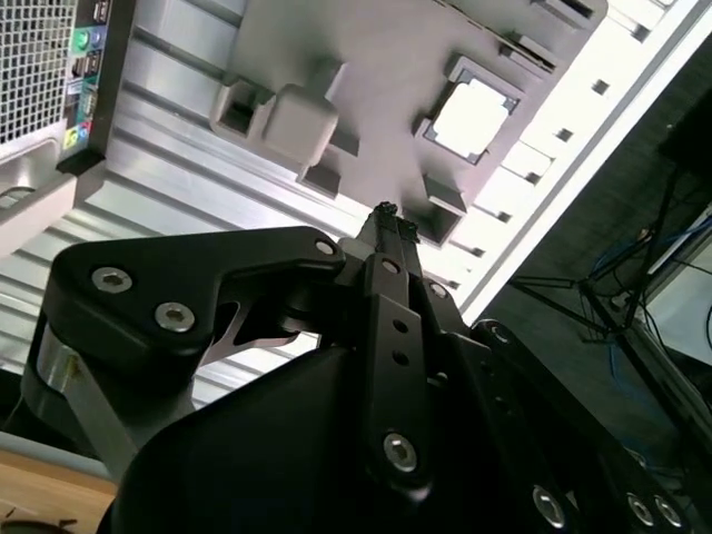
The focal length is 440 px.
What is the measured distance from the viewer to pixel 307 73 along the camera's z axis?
32.0 cm

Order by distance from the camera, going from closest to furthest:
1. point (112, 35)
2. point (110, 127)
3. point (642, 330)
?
point (112, 35), point (110, 127), point (642, 330)

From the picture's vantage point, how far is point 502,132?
0.34 metres

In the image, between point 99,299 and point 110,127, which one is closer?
point 99,299

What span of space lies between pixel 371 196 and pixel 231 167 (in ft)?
0.39

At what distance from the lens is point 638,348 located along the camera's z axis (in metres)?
1.00

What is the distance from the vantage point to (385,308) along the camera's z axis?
0.10 m

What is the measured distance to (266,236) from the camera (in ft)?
0.35

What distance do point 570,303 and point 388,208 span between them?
1.35 metres

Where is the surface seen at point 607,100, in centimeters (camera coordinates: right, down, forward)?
(19.0, -12.3, 32.7)

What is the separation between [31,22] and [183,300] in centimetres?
24.4

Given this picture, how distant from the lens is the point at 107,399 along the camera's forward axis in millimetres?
68

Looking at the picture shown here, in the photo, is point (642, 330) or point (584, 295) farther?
point (584, 295)

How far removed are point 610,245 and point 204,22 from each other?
52.83 inches

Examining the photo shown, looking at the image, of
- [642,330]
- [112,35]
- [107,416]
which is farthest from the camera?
[642,330]

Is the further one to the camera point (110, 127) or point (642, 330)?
point (642, 330)

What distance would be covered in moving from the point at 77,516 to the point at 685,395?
1.38 meters

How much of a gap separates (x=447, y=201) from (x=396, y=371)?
0.27m

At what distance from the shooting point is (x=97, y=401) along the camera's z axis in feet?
0.23

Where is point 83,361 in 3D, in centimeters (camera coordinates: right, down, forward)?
(-4.4, 1.6, 7.2)

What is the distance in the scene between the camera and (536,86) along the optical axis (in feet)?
1.04

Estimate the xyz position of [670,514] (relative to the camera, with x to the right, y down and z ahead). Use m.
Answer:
(0.058, 0.046, 0.080)

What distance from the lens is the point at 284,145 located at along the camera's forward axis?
0.21m
